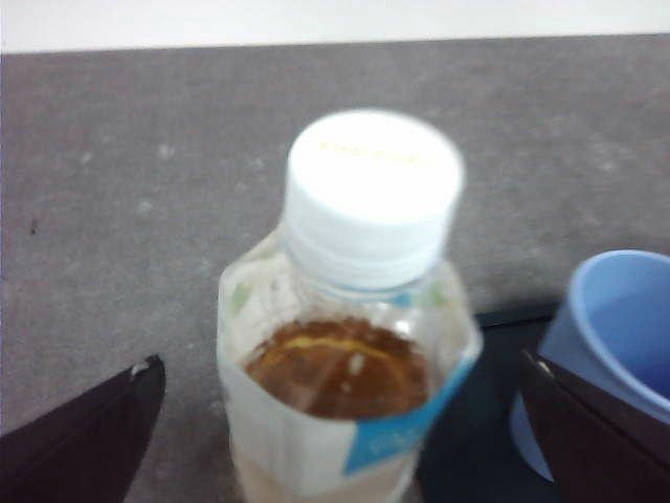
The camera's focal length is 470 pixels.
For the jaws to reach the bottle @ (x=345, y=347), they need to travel 0.0 centimeters to the left, 0.5 centimeters up and 0.1 centimeters forward.
